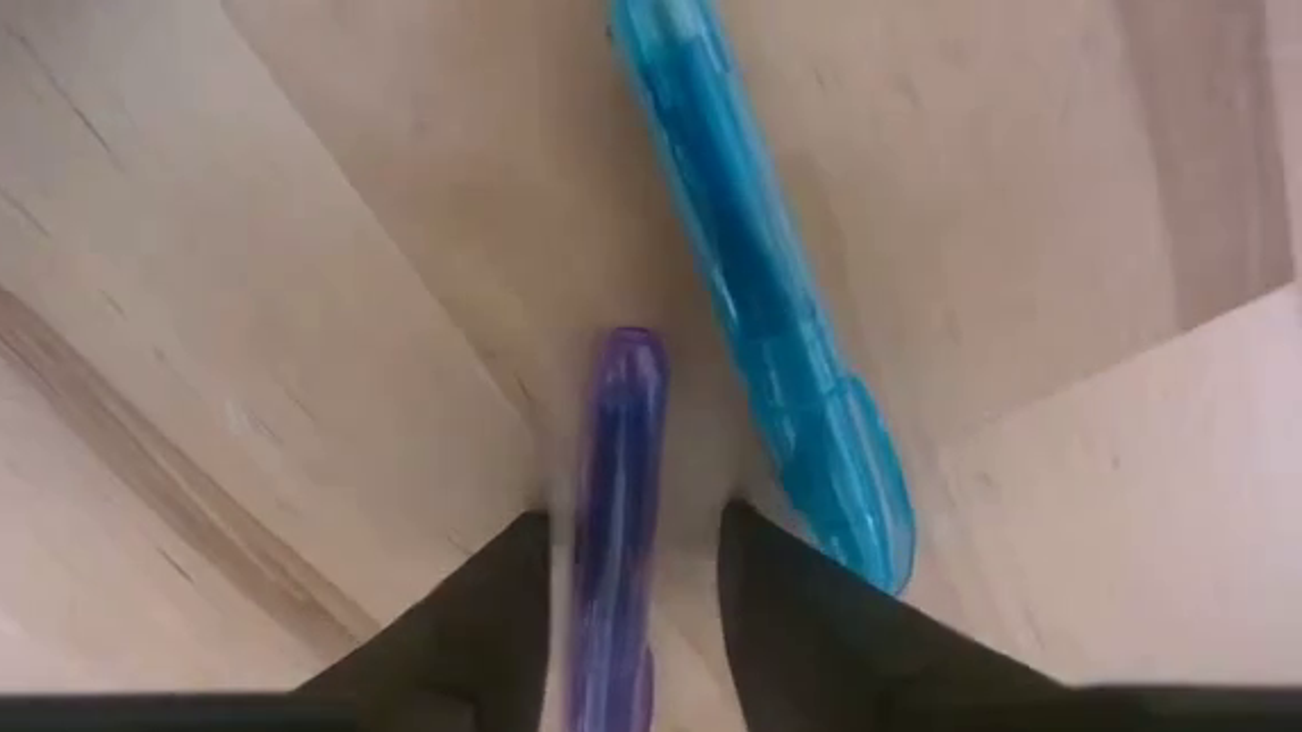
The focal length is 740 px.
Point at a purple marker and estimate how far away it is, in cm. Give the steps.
Position in the image: (614, 558)
Edges: (572, 571), (651, 574)
Span in pixels = √((651 - 572)² + (574 - 571)²) = 79 px
Actual span ≈ 1.2 cm
Depth = focal length · actual span / span in pixels = 740 · 1.2 / 79 = 11.2 cm
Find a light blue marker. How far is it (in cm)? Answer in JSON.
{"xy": [769, 298], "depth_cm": 8.8}
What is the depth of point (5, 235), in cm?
8.8
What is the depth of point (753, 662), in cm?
8.9
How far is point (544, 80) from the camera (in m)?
0.08
